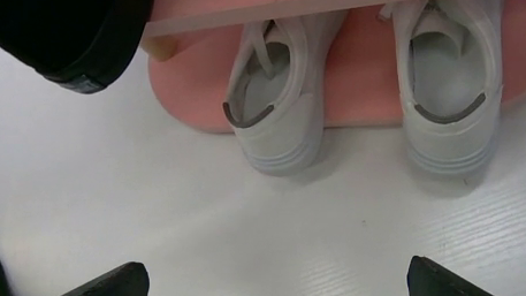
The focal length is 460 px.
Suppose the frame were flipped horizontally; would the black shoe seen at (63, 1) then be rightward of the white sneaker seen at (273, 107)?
yes

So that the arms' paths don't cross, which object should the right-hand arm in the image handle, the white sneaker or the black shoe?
the white sneaker

